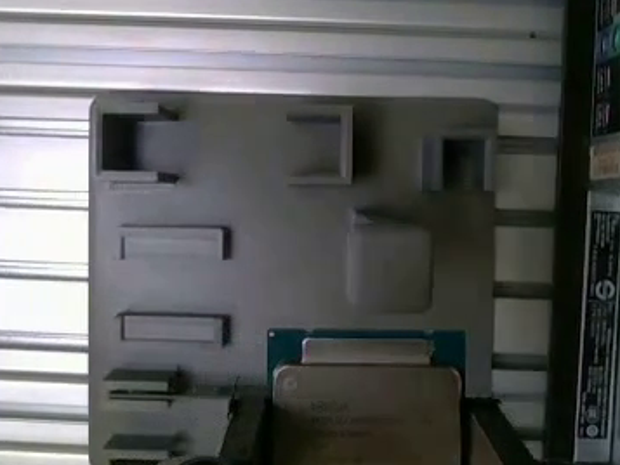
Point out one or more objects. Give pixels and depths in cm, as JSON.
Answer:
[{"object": "grey fixture plate", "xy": [278, 240], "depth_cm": 36.9}, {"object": "cpu", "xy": [363, 446], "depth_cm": 15.7}]

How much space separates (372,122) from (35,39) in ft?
0.622

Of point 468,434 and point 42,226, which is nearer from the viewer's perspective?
point 468,434

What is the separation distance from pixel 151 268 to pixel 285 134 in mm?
101

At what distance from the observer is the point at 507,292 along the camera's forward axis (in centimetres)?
37.5

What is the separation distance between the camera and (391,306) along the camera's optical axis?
231mm

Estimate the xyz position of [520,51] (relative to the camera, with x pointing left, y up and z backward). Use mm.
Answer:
(-113, 98, -365)

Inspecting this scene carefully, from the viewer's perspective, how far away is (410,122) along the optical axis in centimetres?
36.4

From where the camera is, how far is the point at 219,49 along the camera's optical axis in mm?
370

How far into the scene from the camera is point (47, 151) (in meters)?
0.376

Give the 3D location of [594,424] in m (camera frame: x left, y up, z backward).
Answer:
(-0.148, -0.100, -0.358)

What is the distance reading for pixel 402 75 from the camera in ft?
1.207

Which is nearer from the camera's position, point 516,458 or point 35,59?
point 516,458

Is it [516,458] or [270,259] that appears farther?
[270,259]

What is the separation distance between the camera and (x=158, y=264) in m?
0.369

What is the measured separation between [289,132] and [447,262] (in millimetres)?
110

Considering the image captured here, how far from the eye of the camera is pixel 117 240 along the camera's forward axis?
362 mm

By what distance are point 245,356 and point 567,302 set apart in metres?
0.173
